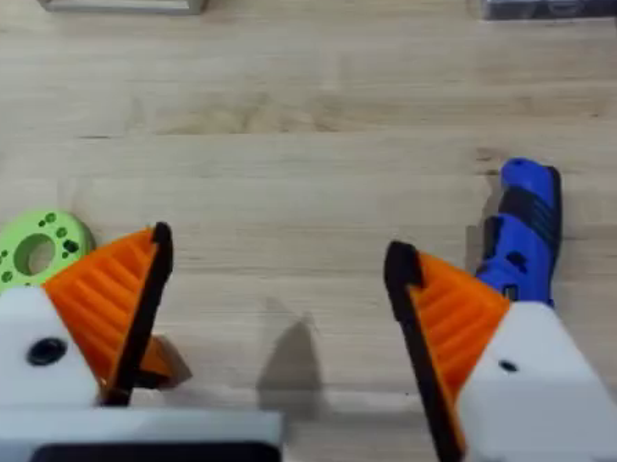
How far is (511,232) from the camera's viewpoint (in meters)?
0.384

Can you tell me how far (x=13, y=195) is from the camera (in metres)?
0.462

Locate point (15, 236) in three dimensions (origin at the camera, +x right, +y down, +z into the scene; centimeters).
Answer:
(-25.6, 0.5, 42.6)

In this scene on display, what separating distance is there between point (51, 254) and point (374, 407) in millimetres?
303

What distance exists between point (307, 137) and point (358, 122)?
0.160 ft

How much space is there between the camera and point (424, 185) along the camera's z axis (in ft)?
1.441

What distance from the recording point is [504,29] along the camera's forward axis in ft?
1.604

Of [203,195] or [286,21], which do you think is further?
[286,21]

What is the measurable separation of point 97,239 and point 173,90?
0.165m

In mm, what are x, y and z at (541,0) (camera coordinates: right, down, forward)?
(209, -208, 466)

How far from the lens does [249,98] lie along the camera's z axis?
482mm

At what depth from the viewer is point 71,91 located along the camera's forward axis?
0.500 metres

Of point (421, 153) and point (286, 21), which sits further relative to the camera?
point (286, 21)

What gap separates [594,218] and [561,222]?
0.047m

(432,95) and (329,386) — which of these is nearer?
(329,386)

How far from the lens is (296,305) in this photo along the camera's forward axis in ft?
1.346

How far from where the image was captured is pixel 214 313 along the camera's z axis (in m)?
0.412
